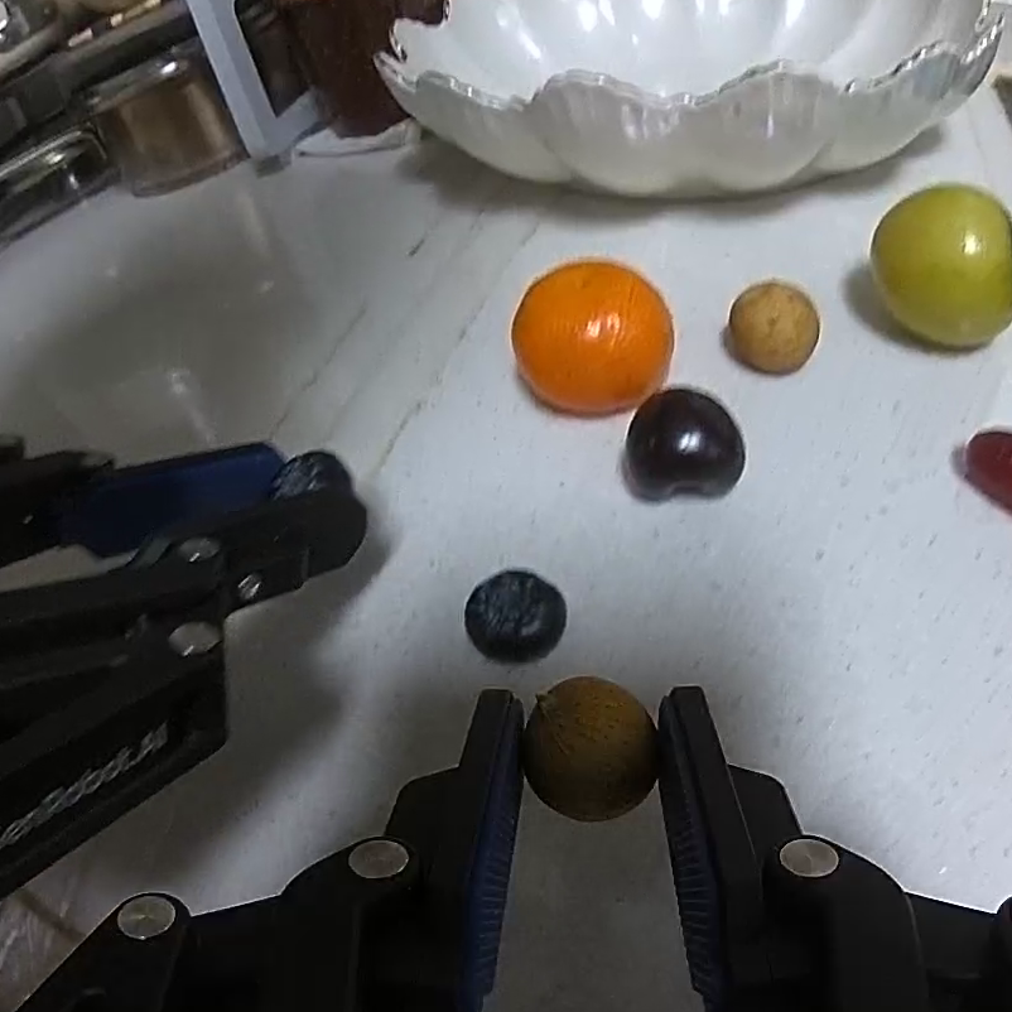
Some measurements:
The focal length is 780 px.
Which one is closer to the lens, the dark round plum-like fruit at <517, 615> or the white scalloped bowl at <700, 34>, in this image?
dark round plum-like fruit
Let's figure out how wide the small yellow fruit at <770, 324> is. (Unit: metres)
0.026
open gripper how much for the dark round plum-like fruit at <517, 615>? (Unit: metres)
0.023
